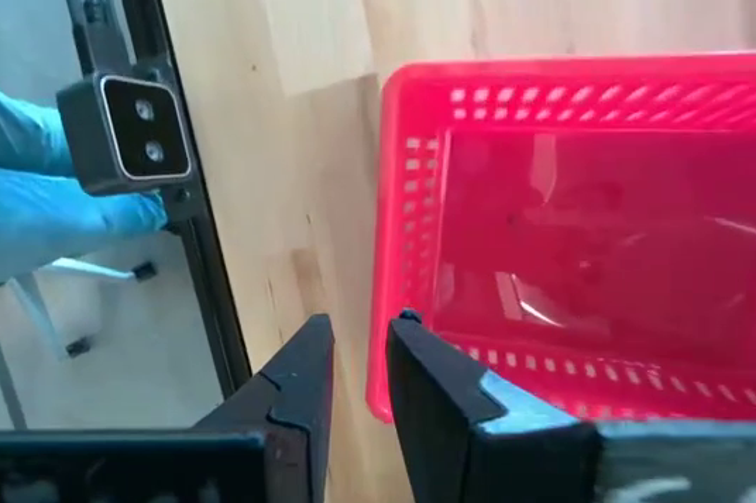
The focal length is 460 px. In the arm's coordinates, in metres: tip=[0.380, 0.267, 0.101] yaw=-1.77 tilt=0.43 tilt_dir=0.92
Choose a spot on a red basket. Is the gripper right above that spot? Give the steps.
Red basket: pixel (567, 248)
Going straight down, the gripper lands at: (426, 263)
Error right in the picture ≈ 0.053 m
Error up in the picture ≈ 0.009 m
Picture right, in the arm's axes = (cos(yaw), sin(yaw)) = (cos(-1.77), sin(-1.77)) = (-0.198, -0.980)
Picture up, in the arm's axes = (-sin(yaw), cos(yaw)) = (0.980, -0.198)
Move = error right × picture right + error up × picture up = 0.053 × (-0.198, -0.980) + 0.009 × (0.980, -0.198) = (-0.002, -0.054) m
Goal = tip + move = (0.380, 0.267) + (-0.002, -0.054) = (0.378, 0.213) m
Distance to move = √((-0.002)² + (-0.054)²) = 0.054 m
Lined up (within 0.02 m)? 0.054 ≥ 0.02, so no
